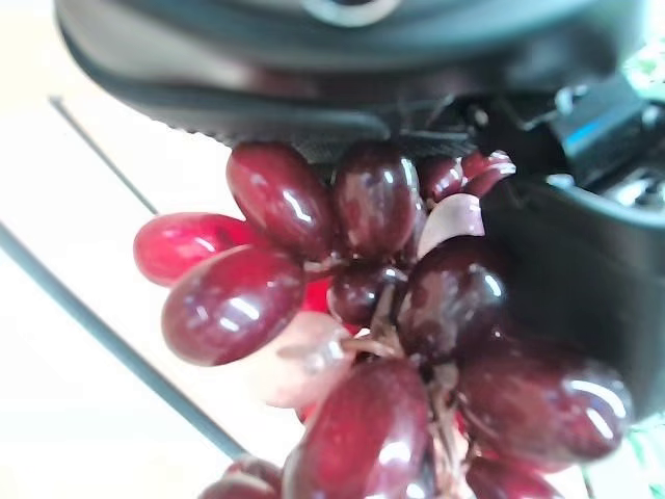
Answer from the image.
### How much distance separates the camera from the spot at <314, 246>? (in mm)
74 mm

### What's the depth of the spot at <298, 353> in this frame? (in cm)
6.9 cm

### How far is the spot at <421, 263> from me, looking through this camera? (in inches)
3.0 in

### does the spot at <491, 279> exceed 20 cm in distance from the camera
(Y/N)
N

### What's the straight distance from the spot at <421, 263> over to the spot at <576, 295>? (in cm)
3.2 cm

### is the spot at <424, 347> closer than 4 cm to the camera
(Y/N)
N

